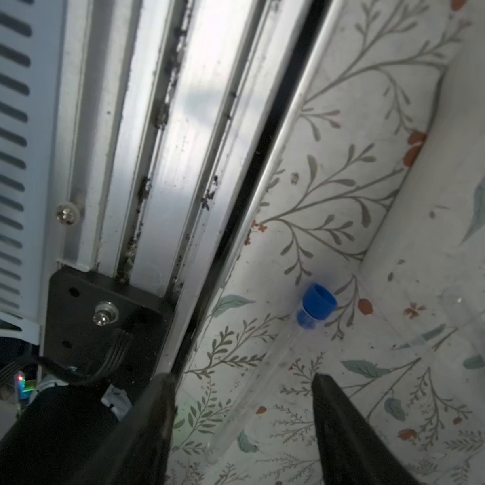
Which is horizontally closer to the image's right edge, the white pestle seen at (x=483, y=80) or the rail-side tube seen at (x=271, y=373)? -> the white pestle
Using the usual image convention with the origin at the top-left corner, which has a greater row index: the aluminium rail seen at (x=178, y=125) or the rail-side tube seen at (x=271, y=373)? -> the rail-side tube
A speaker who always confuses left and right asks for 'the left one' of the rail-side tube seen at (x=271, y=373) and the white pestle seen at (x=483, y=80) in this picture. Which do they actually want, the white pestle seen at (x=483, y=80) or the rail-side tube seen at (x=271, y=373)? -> the white pestle
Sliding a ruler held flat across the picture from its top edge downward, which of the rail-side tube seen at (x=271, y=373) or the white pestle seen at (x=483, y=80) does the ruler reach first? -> the white pestle
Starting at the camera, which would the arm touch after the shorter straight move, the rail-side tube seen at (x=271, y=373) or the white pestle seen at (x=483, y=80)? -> the white pestle
